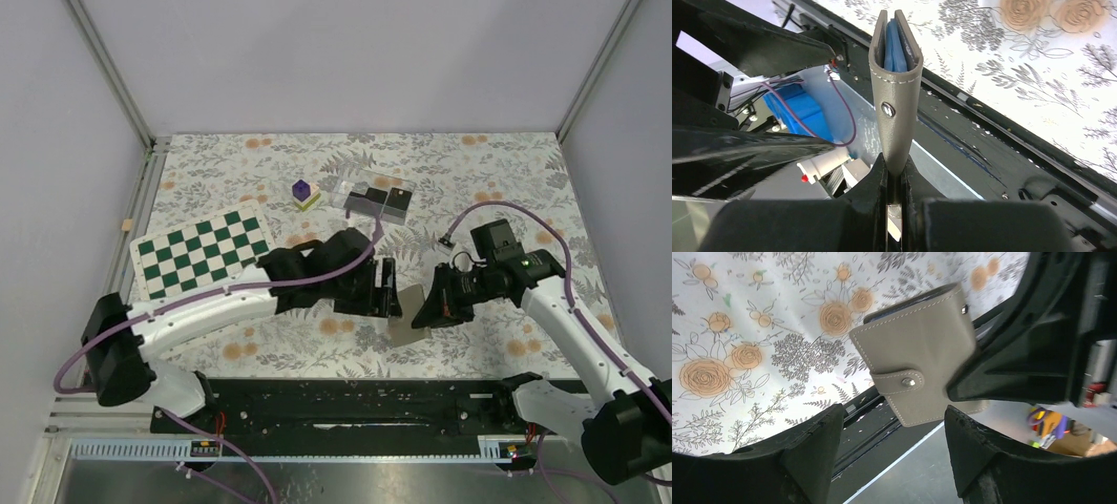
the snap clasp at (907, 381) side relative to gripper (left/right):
Right
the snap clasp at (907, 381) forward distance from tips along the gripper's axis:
2.8 cm
